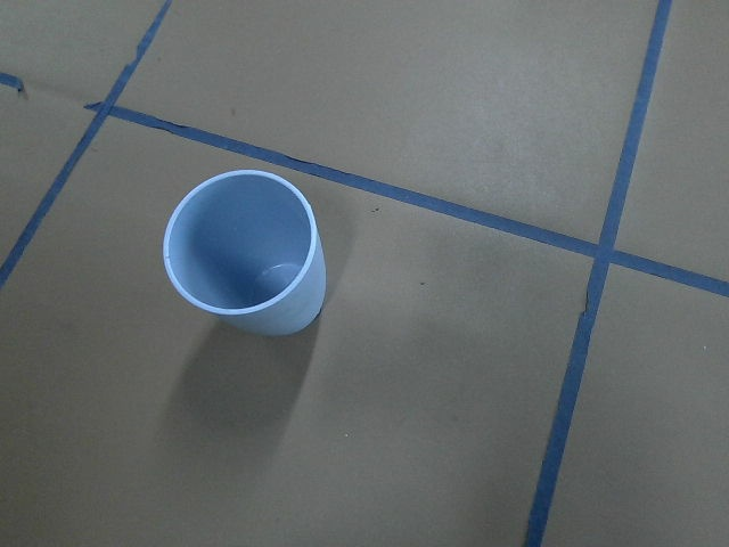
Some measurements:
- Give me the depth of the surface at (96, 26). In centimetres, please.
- It's about 46.0 centimetres away.
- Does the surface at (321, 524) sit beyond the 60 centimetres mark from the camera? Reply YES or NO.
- NO
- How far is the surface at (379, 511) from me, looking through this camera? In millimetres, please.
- Close to 315 millimetres.
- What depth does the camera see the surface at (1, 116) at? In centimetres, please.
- It's roughly 43.3 centimetres from the lens.
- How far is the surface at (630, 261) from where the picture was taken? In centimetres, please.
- It's 35.5 centimetres away.
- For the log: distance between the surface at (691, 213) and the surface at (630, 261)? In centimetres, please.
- Just about 5.8 centimetres.
